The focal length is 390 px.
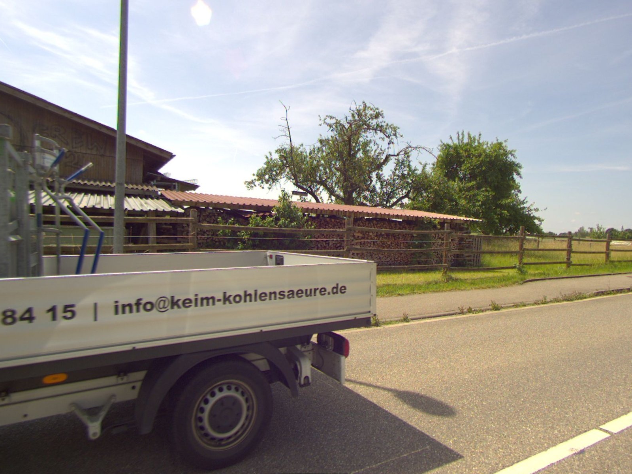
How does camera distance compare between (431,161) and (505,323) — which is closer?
(505,323)

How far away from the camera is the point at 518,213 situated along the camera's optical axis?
2610 centimetres

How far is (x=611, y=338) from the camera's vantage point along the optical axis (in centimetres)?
617

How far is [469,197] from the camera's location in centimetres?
2562

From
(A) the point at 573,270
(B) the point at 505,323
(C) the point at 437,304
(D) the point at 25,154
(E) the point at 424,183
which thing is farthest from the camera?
(E) the point at 424,183

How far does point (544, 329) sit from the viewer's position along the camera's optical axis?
259 inches

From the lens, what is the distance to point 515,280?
1224 cm

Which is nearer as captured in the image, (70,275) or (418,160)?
(70,275)

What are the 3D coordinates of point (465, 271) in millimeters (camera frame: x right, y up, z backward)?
(5799, -1267, -15155)

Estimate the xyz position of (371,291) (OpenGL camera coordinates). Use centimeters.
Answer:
(44, -41, -308)

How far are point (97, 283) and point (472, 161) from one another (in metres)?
27.1

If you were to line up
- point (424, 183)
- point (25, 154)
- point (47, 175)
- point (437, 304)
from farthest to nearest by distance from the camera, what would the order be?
point (424, 183)
point (437, 304)
point (47, 175)
point (25, 154)

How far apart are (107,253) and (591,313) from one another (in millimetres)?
9206

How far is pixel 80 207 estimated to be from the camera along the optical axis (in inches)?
89.0

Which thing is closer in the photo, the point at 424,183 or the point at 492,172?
the point at 424,183

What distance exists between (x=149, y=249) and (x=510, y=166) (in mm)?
27397

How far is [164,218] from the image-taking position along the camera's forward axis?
8.27 feet

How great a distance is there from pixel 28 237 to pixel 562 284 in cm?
1313

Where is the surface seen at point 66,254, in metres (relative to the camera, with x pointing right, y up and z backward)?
(-1.44, -0.10, -2.22)

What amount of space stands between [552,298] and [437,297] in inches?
320

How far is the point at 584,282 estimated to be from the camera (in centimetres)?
1217

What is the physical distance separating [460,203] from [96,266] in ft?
80.5

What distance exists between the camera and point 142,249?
2.43 meters
